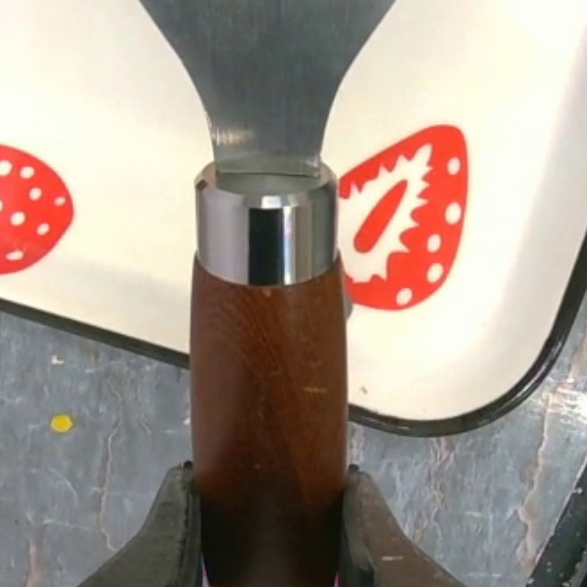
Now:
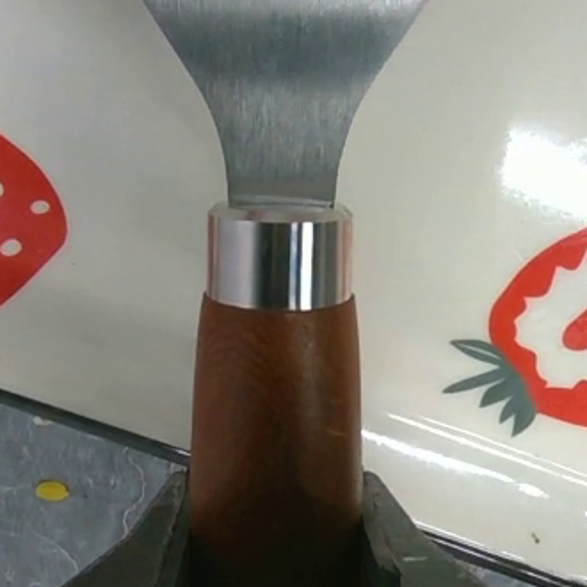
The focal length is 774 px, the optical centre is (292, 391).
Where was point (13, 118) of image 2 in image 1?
[48, 150]
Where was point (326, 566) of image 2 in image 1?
moved
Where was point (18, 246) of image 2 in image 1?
[47, 227]
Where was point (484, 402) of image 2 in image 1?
hidden
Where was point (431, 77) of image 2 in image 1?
hidden
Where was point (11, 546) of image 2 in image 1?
[32, 483]
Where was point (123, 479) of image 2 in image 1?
[108, 406]
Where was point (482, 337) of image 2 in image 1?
hidden
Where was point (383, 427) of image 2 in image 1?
hidden
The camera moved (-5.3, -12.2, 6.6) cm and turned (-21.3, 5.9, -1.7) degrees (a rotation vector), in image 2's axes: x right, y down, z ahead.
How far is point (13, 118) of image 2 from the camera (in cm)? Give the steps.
Same point in image 1: (48, 150)
Lens distortion: small
With the camera's turn undone = (48, 150) rotated by (21.3, -5.9, 1.7) degrees = (-98, -261)
Parallax in y = -261 - 118 = -379 px
Pixels from centre = -261 - 391 = -652 px
Depth = (focal length × move down - pixels from centre × move ahead) / parallax = (774 × (-12.2) - (-652) × 6.6) / (-379) = (-9442.8 - (-4303.2)) / (-379) = -5139.6 / (-379) = 13.6 cm
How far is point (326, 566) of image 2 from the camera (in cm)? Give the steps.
Same point in image 1: it moved, so can't triangulate
Estimated depth ≈ 10.9 cm
